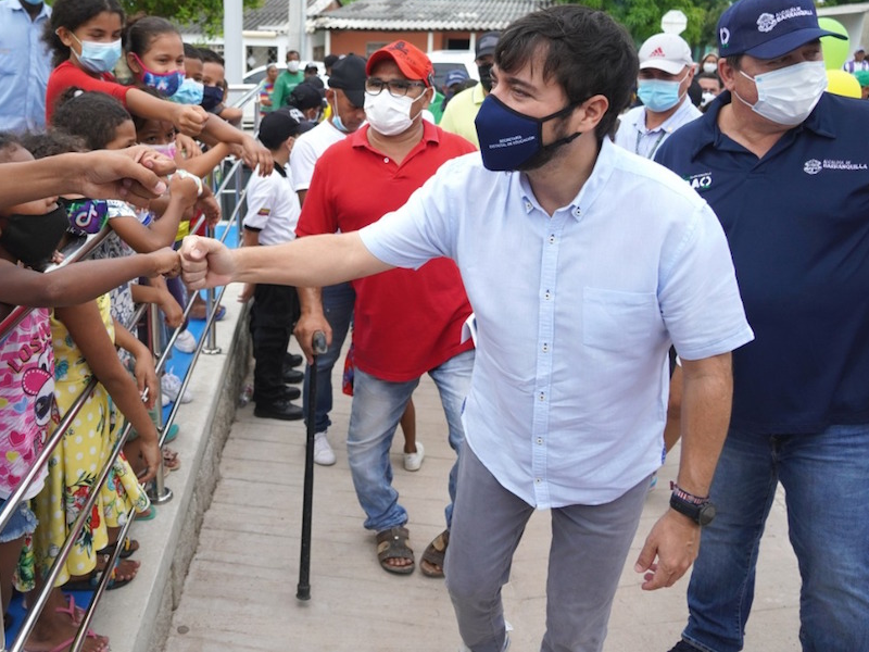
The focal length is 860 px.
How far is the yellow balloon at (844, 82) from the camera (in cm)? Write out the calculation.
Opposite edges: (826, 87), (861, 88)
True size ≈ 13.4 cm
Apparent size = √((861 − 826)² + (88 − 87)²) = 35 px
Depth = focal length × true size / apparent size = 860 × 13.4 / 35 = 329.3 cm
